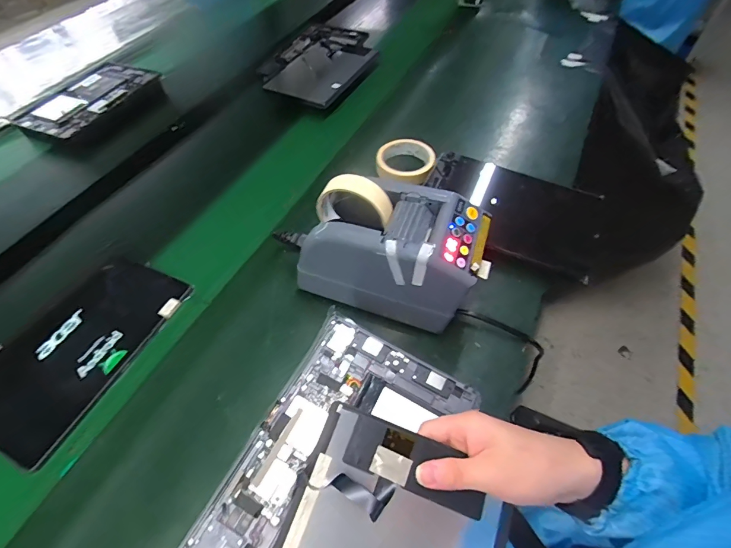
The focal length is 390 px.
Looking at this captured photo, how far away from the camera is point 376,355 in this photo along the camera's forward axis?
1.309 ft

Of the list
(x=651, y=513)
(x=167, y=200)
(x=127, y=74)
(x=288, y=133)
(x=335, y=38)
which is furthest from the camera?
(x=335, y=38)

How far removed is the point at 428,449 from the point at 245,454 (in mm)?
161

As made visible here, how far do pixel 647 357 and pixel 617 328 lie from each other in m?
0.113

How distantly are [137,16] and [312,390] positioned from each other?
1.240 metres

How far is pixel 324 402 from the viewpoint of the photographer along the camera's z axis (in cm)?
37.2

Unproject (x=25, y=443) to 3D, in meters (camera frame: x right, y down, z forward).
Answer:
(-0.364, 0.182, 0.415)

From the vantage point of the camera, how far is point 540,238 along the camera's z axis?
127.1cm

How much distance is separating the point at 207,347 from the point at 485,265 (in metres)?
0.342

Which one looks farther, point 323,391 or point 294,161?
point 294,161

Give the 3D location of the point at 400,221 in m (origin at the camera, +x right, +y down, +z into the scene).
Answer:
(0.039, -0.058, 0.427)

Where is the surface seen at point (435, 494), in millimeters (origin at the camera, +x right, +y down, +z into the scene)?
(54, 171, 301)

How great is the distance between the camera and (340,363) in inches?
15.49

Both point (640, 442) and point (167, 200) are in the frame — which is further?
point (167, 200)

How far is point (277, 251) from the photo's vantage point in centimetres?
56.0

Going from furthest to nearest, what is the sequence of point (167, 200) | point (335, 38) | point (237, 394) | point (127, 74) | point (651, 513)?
point (335, 38)
point (127, 74)
point (167, 200)
point (237, 394)
point (651, 513)

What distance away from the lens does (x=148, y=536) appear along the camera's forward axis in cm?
37.1

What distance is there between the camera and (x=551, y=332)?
1253 millimetres

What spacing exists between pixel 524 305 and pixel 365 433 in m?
0.329

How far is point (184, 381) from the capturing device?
44.8cm

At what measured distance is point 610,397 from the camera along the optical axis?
1.124 meters

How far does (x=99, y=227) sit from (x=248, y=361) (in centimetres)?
35.9

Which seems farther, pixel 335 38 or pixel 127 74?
pixel 335 38
